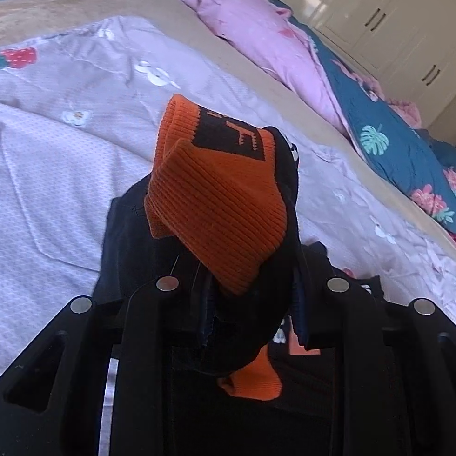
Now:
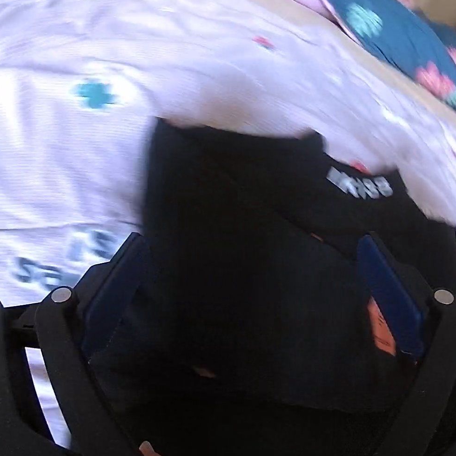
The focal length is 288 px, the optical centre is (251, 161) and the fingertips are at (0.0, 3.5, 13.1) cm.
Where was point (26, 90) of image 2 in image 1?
[114, 162]
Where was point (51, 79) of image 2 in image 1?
[133, 160]
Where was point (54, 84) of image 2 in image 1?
[135, 165]
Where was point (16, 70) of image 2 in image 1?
[104, 142]
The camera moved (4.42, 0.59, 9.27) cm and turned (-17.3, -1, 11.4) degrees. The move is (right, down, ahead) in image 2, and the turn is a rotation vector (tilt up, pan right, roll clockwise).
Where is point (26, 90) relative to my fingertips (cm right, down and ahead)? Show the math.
In image 1: (114, 162)
Lens distortion: too large to triangulate
Depth ≈ 17.4 cm
Right of the camera ≈ -18.2 cm
Down from the camera ≈ -5.8 cm
Offset = (right, down, depth) − fingertips = (-18.2, -5.8, 17.4) − (0.0, 3.5, 13.1) = (-18.2, -9.3, 4.3) cm
Between the fingers? no
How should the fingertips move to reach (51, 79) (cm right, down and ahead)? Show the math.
In image 1: (133, 160)
Lens distortion: too large to triangulate
Depth ≈ 19.1 cm
Right of the camera ≈ -16.8 cm
Down from the camera ≈ -6.9 cm
Offset = (right, down, depth) − fingertips = (-16.8, -6.9, 19.1) − (0.0, 3.5, 13.1) = (-16.8, -10.4, 6.0) cm
Between the fingers? no
